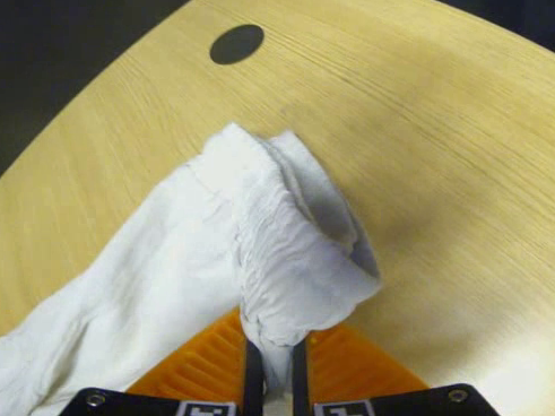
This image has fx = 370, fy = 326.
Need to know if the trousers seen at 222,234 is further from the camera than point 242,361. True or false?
True.
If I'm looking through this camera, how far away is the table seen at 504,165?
17.6 centimetres.
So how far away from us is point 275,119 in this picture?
24.1 centimetres.
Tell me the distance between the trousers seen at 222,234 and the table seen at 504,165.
16.7 centimetres.
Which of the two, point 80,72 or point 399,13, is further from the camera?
Point 80,72.
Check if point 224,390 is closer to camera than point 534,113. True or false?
True.
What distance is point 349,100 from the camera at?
22.8 centimetres.
